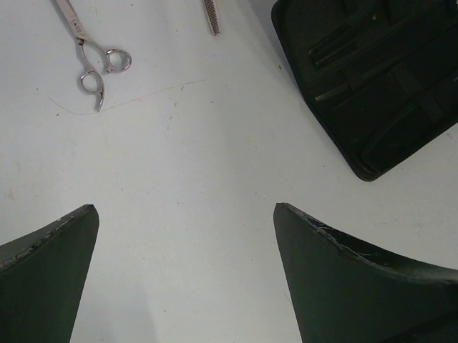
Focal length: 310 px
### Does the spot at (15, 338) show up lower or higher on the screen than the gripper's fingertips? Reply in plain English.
In the camera image, the spot at (15, 338) appears lower than the gripper's fingertips.

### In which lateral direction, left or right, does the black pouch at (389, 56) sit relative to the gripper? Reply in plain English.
Right.

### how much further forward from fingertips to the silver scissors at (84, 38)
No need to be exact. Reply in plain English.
Estimated 9 inches.

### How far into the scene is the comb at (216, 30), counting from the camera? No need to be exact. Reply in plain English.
That's 13 inches.

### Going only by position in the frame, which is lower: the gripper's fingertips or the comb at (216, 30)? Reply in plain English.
The gripper's fingertips are lower in the frame.

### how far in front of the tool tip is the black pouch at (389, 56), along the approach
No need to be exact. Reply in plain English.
Around 9 inches forward.

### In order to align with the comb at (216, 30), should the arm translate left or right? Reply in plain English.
Right, I think.

